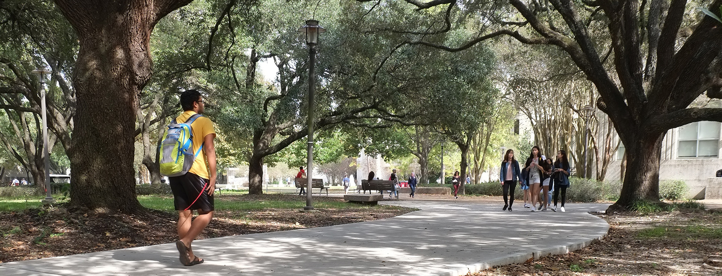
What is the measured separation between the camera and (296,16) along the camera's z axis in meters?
21.6

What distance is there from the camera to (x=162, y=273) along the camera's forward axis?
182 inches

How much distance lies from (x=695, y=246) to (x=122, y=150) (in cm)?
809

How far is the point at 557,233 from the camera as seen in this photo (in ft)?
26.9

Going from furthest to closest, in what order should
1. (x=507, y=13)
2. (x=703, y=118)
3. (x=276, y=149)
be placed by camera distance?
(x=276, y=149), (x=507, y=13), (x=703, y=118)

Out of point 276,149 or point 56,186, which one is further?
point 56,186

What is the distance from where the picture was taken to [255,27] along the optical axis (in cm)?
1631

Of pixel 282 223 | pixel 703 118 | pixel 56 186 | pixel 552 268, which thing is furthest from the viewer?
pixel 56 186

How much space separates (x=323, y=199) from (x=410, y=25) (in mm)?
7238

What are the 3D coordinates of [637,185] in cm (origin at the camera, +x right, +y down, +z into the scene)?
(658, 113, 1284)

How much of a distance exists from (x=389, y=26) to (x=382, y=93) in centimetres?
294

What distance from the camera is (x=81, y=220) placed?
23.5ft

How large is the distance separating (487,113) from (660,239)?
17.4 m

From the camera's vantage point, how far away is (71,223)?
23.2 ft

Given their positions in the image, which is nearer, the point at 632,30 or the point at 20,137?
the point at 632,30

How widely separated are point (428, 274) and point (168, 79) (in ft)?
58.8

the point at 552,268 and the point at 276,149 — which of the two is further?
the point at 276,149

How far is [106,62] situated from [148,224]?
2405 millimetres

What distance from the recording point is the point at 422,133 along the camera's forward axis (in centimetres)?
4041

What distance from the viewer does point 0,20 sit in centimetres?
1453

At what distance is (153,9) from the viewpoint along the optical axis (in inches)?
323

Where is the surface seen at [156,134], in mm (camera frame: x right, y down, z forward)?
(-16531, -243, 43656)

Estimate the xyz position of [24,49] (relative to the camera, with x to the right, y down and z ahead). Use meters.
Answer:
(-11.02, -2.92, 17.66)
